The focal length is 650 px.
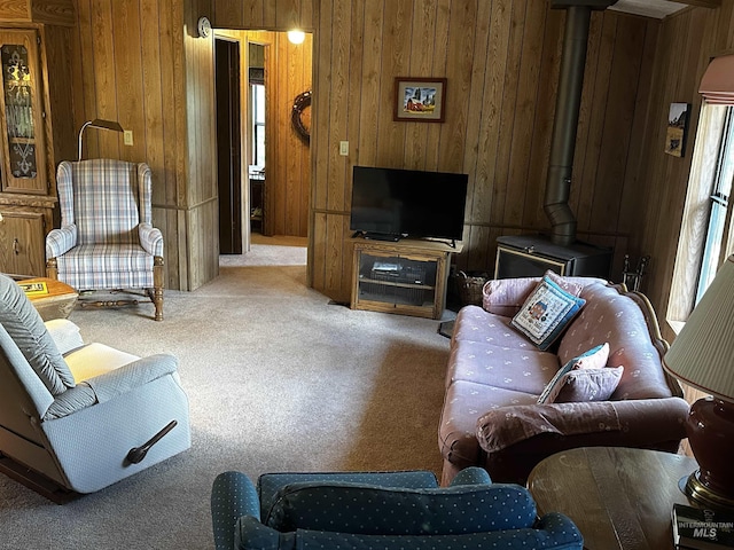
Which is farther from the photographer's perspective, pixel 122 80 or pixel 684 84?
pixel 122 80

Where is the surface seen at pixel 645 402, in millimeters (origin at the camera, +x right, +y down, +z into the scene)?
(941, 433, 2195)

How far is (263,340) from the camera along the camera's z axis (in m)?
4.45

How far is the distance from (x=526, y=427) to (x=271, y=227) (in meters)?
5.84

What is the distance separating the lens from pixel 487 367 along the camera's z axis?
3168mm

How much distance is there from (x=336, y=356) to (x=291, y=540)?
10.0 ft

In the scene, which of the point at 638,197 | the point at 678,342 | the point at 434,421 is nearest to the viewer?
the point at 678,342

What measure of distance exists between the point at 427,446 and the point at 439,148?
8.78 feet

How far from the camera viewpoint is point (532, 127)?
4945mm

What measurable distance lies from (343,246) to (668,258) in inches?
102

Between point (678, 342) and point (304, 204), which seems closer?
point (678, 342)

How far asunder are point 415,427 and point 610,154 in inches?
110

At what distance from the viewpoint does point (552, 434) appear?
220 cm

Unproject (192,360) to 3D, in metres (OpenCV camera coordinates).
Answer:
(-1.10, 0.54, 4.07)

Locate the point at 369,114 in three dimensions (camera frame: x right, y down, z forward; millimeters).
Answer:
(23, -1281, 5160)

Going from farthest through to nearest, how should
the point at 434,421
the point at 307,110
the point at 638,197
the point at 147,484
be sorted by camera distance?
the point at 307,110
the point at 638,197
the point at 434,421
the point at 147,484

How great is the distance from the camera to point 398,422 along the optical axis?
3.43 m

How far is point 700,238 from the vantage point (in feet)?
11.4

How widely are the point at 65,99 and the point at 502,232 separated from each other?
12.0 ft

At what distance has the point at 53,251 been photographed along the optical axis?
4.53 m

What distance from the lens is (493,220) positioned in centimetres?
518

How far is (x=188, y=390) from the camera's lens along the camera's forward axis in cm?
368

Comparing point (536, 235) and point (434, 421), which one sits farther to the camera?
point (536, 235)
